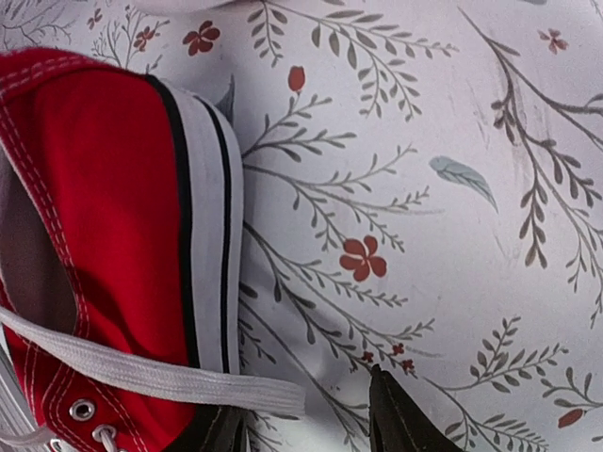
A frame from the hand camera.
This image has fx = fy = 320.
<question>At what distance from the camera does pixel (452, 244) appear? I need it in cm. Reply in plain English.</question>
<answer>Pixel (452, 244) has a depth from the camera of 8.7 cm.</answer>
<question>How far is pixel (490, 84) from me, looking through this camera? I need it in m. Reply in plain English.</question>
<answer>The z-distance from the camera to pixel (490, 84) is 0.082 m.</answer>
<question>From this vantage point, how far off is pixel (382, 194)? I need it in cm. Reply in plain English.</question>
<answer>Relative to the camera, pixel (382, 194) sits at a depth of 9.3 cm.</answer>
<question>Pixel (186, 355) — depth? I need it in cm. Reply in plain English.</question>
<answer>The distance from the camera to pixel (186, 355) is 7.5 cm.</answer>
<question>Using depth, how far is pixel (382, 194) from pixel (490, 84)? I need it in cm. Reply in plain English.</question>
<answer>The segment joining pixel (382, 194) and pixel (490, 84) has a length of 5.1 cm.</answer>
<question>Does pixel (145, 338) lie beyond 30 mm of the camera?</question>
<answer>yes</answer>
